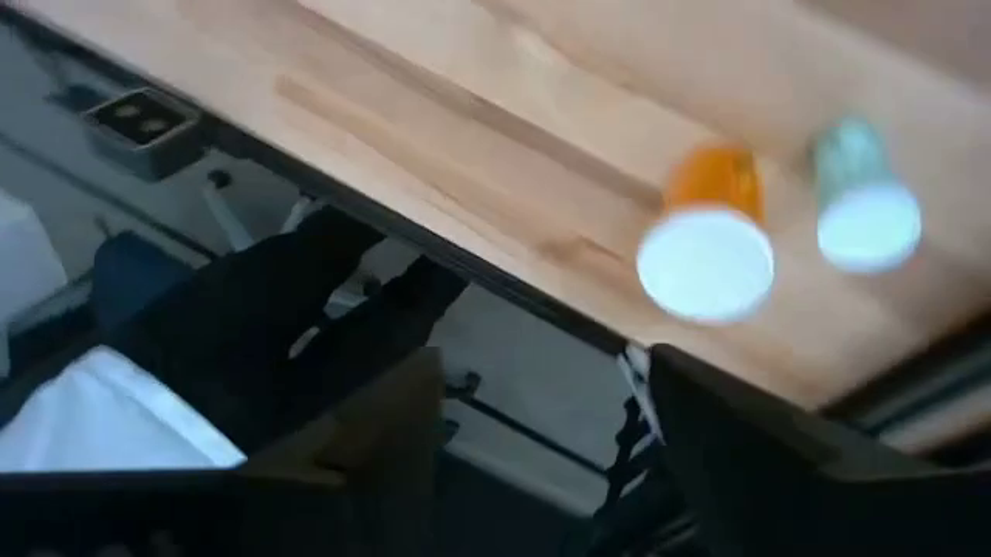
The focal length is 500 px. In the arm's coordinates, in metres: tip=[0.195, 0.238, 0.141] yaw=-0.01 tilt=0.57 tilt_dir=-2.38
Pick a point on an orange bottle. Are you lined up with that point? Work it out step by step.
Orange bottle: pixel (711, 232)
Spot straight below the gripper: (679, 105)
Error right in the picture ≈ 0.025 m
Error up in the picture ≈ -0.014 m
Picture right, in the arm's axes = (cos(yaw), sin(yaw)) = (cos(-0.01), sin(-0.01)) = (1.000, -0.010)
Picture up, in the arm's axes = (-sin(yaw), cos(yaw)) = (0.010, 1.000)
Move = error right · picture right + error up · picture up = 0.025 · (1.000, -0.010) + (-0.014) · (0.010, 1.000) = (0.025, -0.014) m
New position = tip + move = (0.195, 0.238) + (0.025, -0.014) = (0.220, 0.224) m
Length of the move = √(0.025² + (-0.014)²) = 0.029 m
Lined up (within 0.02 m)? 0.029 ≥ 0.02, so no
